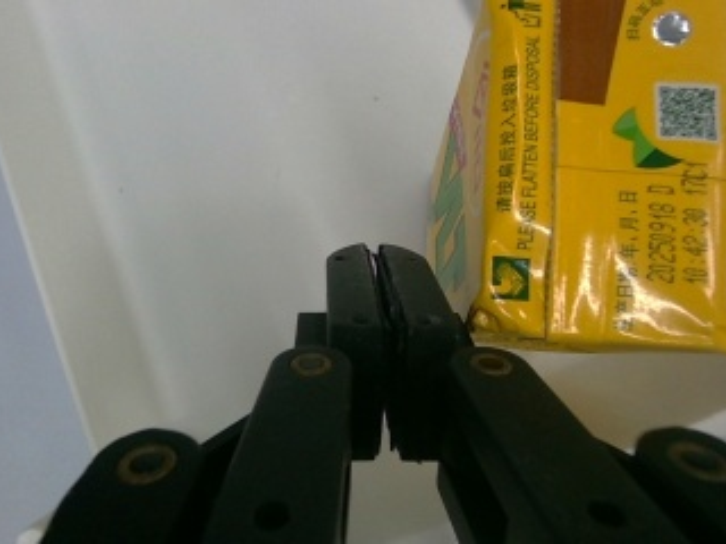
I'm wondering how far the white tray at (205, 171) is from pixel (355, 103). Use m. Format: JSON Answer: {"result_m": 0.066}
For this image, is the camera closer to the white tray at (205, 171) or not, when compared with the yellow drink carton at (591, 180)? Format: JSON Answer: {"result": false}
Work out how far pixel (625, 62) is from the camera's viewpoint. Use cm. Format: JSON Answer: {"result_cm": 8.0}
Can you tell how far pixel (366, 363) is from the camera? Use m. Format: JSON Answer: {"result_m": 0.078}
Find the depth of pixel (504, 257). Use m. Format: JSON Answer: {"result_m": 0.078}
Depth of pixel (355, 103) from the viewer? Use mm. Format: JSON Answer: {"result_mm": 196}
